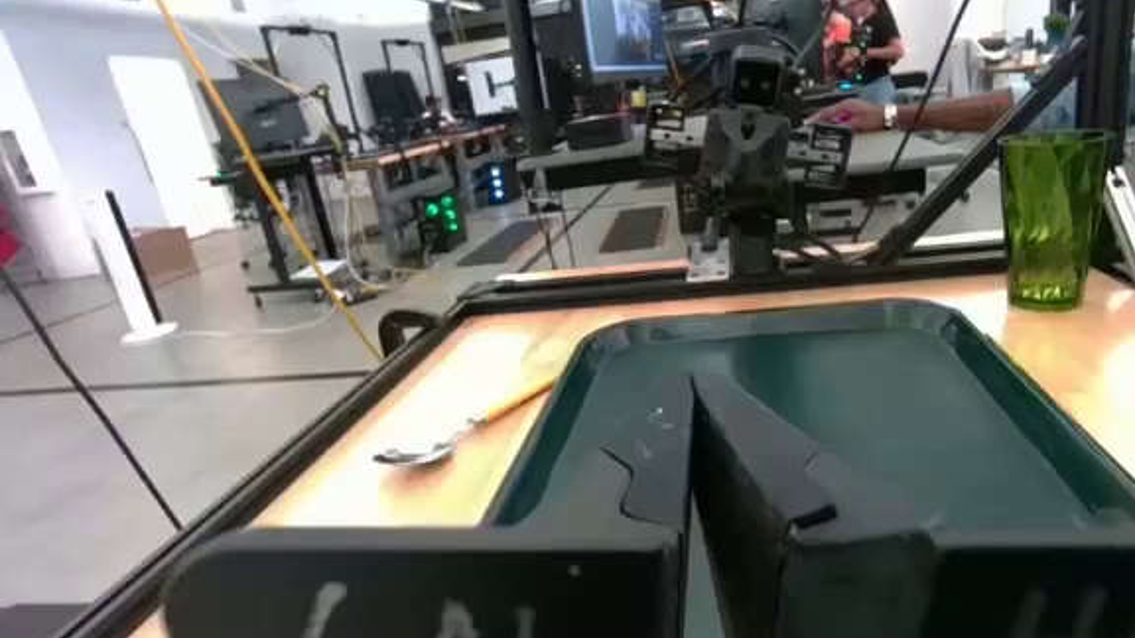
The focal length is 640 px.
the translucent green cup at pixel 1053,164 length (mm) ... 163
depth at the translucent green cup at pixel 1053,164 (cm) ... 55.6
